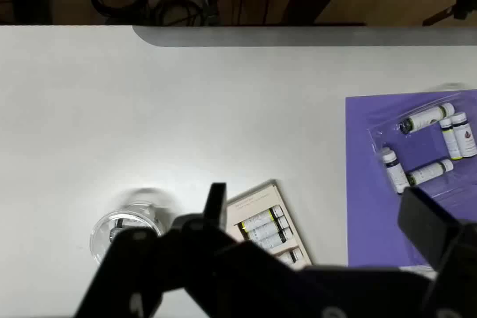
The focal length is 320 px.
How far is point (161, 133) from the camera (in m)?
0.569
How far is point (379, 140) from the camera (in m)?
0.587
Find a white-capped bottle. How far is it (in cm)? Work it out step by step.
Location: (448, 133)
Opposite edges: (444, 118), (456, 159)
Size in pixels = sqrt((456 - 444)^2 + (159 - 118)^2) = 43 px
Real size ≈ 7.9 cm
Depth = focal length * real size / size in pixels = 320 * 7.9 / 43 = 58.8 cm
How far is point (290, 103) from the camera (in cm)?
57.2
